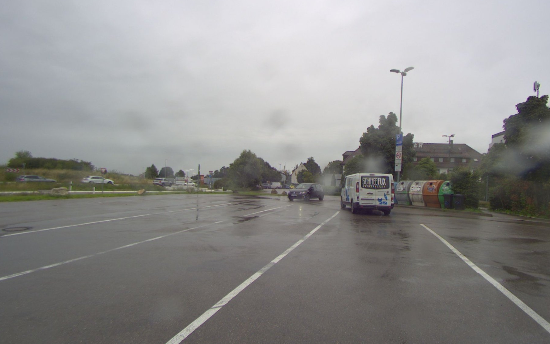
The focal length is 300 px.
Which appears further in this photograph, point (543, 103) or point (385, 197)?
point (543, 103)

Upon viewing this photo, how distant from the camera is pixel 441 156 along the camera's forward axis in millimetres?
67449

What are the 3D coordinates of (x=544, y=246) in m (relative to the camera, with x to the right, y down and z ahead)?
(6.61, 1.75, 7.15)

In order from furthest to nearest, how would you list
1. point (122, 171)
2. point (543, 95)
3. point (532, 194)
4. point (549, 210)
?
point (122, 171) → point (543, 95) → point (532, 194) → point (549, 210)

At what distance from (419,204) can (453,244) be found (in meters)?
3.06

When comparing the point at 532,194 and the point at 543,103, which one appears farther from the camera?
the point at 543,103

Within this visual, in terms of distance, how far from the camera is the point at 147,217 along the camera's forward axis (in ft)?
35.6

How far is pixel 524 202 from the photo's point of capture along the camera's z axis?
17.9 metres

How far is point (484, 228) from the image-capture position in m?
9.86

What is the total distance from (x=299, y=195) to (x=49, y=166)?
203 feet

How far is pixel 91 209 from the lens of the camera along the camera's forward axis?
12386 millimetres

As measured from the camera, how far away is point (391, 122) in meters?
27.4

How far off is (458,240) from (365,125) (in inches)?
533

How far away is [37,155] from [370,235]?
7401cm

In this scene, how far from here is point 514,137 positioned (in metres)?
18.0

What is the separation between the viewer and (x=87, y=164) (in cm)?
6896

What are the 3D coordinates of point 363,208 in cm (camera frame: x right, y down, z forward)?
(415, 162, 1393)

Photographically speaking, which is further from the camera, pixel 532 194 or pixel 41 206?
pixel 532 194

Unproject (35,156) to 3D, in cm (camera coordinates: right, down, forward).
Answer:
(-4972, -309, 6325)

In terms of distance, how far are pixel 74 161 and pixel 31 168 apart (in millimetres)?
10803

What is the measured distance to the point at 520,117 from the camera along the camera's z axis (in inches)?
727

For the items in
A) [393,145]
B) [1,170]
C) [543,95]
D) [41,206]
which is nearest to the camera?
[41,206]

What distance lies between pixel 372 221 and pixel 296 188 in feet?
36.4
